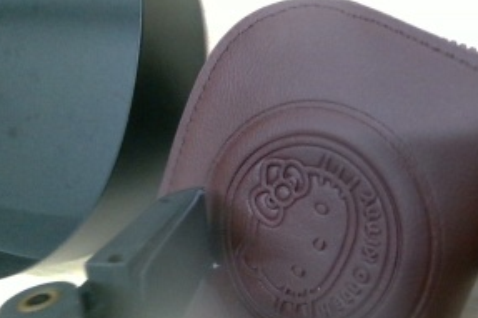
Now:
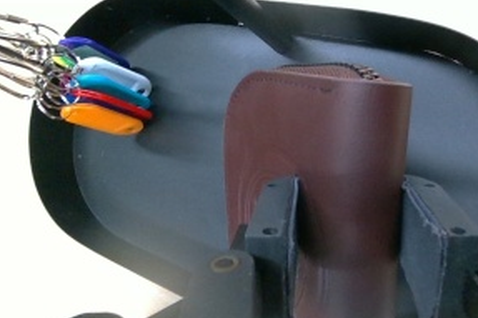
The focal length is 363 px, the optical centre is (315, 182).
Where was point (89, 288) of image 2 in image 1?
out of view
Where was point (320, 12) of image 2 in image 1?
out of view
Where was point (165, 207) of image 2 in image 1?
out of view
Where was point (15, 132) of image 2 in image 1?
out of view
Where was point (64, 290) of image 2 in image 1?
out of view
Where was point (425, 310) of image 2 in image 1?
on the gripper
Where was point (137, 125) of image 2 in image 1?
out of view
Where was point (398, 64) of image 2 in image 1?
out of view
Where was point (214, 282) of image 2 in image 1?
on the gripper
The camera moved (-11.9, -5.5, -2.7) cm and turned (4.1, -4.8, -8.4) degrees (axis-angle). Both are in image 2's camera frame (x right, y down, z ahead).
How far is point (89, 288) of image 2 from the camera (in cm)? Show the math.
Match in image 1: out of view, so can't triangulate
Depth by eye ≈ 23.5 cm
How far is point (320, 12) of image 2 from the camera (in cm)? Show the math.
Match in image 1: out of view, so can't triangulate
Depth by eye ≈ 17.4 cm
